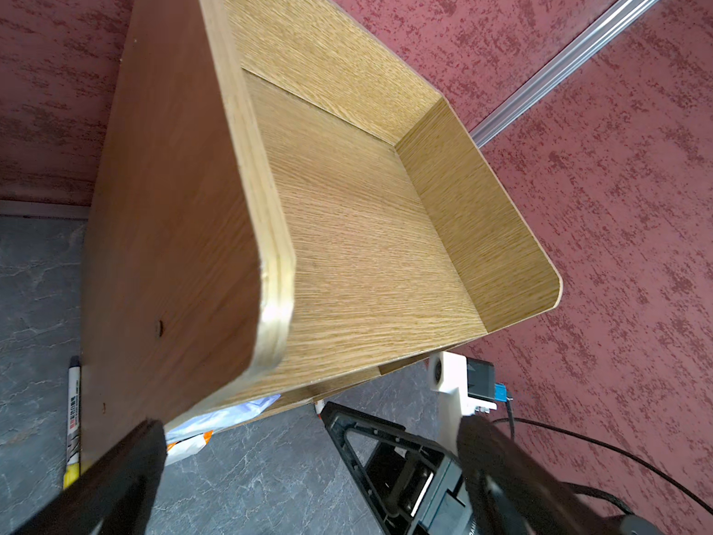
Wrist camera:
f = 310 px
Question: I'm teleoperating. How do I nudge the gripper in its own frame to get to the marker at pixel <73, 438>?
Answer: Left by 25.4 cm, down by 21.9 cm and forward by 14.9 cm

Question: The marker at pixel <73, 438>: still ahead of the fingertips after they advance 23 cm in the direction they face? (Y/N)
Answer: N

